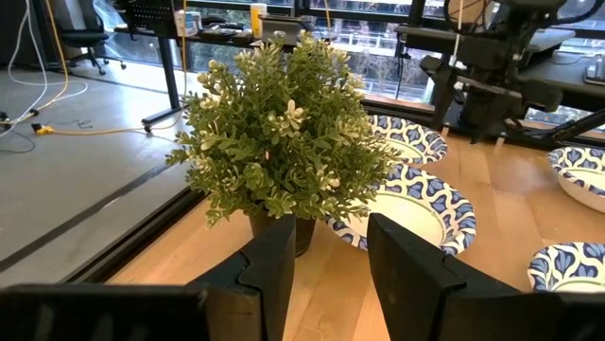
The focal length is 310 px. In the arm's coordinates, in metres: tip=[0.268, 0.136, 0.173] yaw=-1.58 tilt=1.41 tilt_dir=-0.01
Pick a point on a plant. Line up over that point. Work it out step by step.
Plant: at (279, 142)
Spot straight below the gripper: below the picture
Error right in the picture ≈ -0.029 m
Error up in the picture ≈ 0.128 m
Picture right, in the arm's axes = (cos(yaw), sin(yaw)) = (cos(-1.58), sin(-1.58)) = (-0.009, -1.000)
Picture up, in the arm's axes = (-sin(yaw), cos(yaw)) = (1.000, -0.009)
Move = error right · picture right + error up · picture up = -0.029 · (-0.009, -1.000) + 0.128 · (1.000, -0.009) = (0.128, 0.028) m
Goal = tip + move = (0.268, 0.136) + (0.128, 0.028) = (0.396, 0.164) m
Length of the move = √(0.128² + 0.028²) = 0.131 m
Lined up before moving (within 0.02 m)? 0.131 ≥ 0.02, so no
